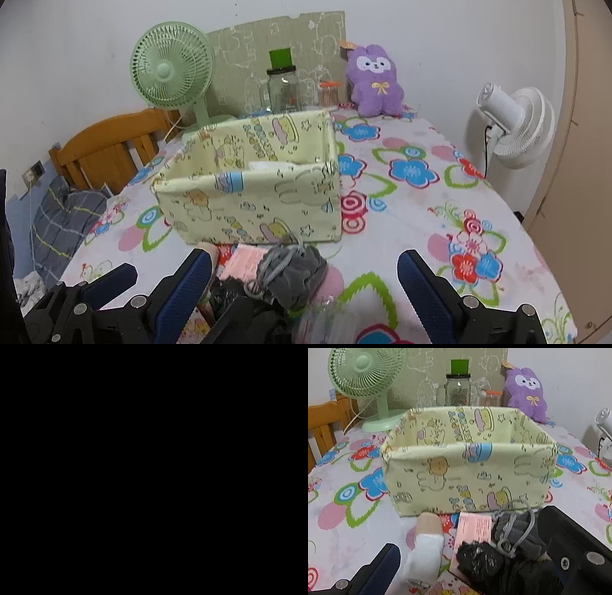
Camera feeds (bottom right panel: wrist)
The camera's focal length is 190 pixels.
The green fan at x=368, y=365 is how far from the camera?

Roughly 0.356 m.

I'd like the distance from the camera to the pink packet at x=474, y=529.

0.201 m from the camera.

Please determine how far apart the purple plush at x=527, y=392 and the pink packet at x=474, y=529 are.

Somewhere around 0.501 m.

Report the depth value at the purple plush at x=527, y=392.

0.532 m from the camera.

